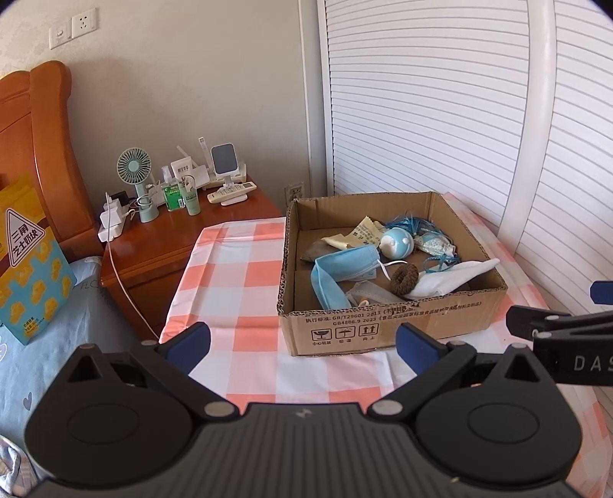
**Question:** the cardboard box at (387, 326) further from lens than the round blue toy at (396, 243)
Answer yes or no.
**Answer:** no

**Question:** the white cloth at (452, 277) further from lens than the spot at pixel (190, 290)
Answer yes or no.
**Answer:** no

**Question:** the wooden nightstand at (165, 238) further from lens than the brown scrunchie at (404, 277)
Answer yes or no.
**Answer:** yes

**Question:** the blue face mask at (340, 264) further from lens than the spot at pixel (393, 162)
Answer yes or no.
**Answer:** no

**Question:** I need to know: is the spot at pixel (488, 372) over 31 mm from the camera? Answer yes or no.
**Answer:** yes

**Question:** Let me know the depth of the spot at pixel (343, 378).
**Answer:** 28.8 cm

